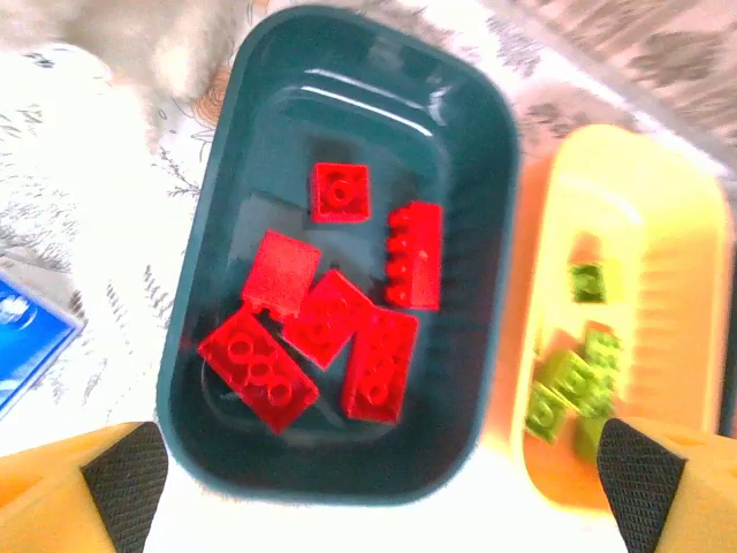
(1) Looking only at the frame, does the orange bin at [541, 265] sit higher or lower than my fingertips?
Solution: higher
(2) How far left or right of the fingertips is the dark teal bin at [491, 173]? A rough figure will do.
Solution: right 3 inches
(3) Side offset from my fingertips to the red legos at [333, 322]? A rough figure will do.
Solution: left 1 inch
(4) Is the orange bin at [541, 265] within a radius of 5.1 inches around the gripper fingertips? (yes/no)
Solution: no
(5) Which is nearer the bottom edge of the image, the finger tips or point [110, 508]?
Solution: point [110, 508]
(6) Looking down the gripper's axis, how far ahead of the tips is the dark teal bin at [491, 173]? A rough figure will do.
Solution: approximately 8 inches
